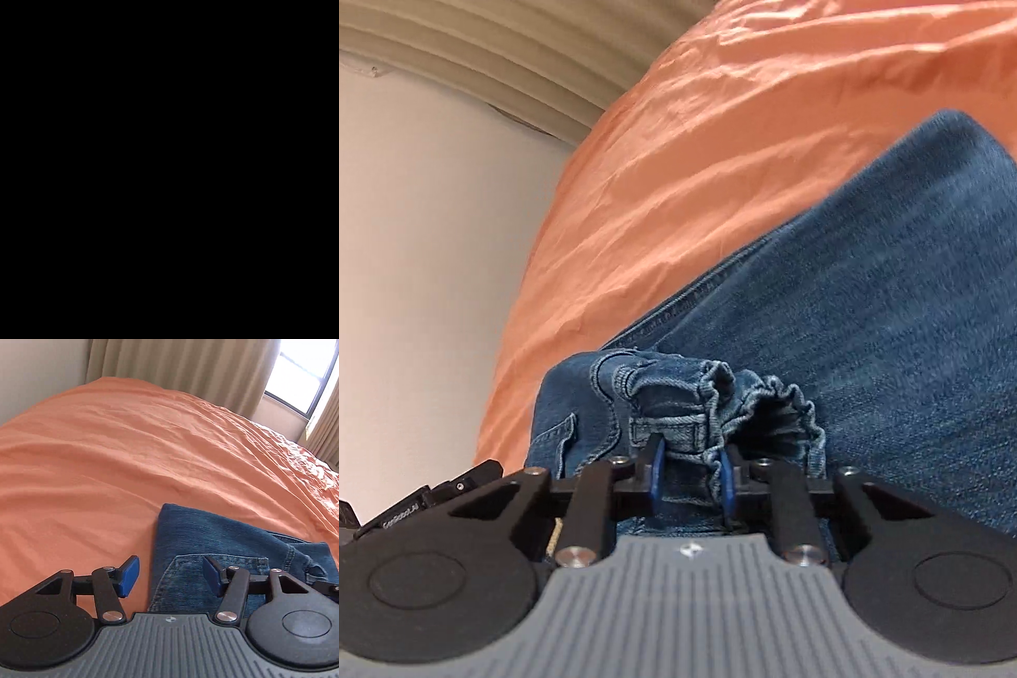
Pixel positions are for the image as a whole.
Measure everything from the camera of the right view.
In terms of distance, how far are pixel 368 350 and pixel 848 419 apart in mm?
1382

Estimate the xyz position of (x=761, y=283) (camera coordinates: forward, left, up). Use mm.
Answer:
(208, -46, 31)

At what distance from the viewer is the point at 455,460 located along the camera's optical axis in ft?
3.543

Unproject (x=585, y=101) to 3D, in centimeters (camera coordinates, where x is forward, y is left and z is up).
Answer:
(152.0, 43.7, 109.8)

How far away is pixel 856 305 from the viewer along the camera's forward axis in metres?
0.157

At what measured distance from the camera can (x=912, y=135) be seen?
0.144 meters

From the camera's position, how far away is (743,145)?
0.270 m

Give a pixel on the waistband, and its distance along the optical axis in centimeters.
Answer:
(698, 418), 12.9 centimeters

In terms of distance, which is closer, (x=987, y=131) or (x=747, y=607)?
(x=747, y=607)

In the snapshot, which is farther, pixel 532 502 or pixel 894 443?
pixel 894 443

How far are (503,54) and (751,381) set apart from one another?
189.3 cm

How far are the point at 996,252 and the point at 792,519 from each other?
4.93 inches

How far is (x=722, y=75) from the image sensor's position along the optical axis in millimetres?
368

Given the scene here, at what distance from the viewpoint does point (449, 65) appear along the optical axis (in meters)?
1.272

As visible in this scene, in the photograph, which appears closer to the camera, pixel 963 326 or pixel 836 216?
pixel 963 326

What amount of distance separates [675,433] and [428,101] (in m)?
2.089

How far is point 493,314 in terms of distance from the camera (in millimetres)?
1317

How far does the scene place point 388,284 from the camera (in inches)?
42.67
